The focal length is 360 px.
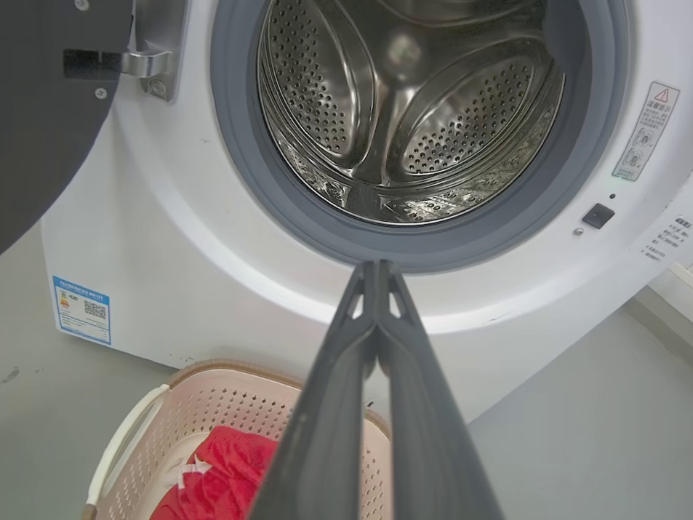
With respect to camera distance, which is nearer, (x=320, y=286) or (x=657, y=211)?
(x=657, y=211)

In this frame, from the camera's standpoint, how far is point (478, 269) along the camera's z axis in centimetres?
38.9

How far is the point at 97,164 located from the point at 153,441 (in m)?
0.296

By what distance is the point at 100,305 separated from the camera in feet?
1.540

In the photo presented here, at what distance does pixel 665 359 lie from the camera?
3.913ft

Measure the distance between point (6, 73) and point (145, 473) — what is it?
0.403m

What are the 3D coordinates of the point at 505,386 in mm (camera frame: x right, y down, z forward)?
(220, 177, 480)

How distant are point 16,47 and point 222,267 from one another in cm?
24.2

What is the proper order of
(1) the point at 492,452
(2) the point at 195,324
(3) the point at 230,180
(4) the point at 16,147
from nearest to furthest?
1. (4) the point at 16,147
2. (3) the point at 230,180
3. (2) the point at 195,324
4. (1) the point at 492,452

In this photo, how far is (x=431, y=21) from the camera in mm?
560

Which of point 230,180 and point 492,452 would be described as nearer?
point 230,180

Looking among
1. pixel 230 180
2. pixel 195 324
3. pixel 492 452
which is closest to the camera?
pixel 230 180

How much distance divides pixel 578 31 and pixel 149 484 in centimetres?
62.5

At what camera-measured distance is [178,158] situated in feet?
1.154

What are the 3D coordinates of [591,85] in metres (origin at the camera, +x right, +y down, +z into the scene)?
(0.194, -0.139, 0.259)

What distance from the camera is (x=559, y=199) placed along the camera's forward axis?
32.0cm

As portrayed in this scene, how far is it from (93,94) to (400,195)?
571mm

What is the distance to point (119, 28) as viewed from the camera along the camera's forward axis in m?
0.237

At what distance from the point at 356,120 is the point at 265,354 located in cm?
46.7

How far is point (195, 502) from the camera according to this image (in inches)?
15.54

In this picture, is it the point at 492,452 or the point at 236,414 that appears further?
the point at 492,452

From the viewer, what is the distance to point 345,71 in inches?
25.59

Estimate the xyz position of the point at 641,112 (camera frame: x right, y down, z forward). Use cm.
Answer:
(24.4, -12.3, 26.4)
